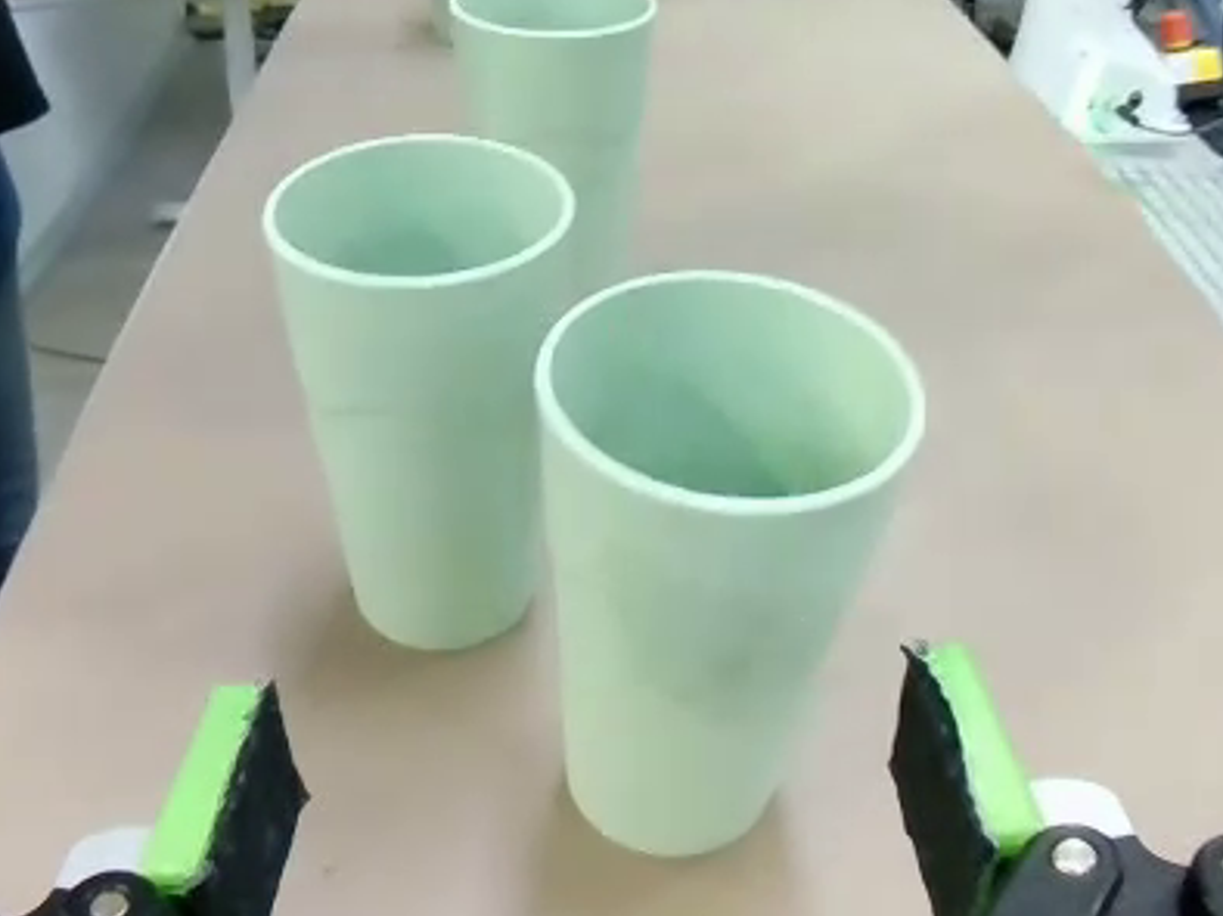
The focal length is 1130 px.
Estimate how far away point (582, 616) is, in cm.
26.5
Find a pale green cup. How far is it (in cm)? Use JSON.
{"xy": [734, 417], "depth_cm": 30.0}
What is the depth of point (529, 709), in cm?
36.7
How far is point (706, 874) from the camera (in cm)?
31.4
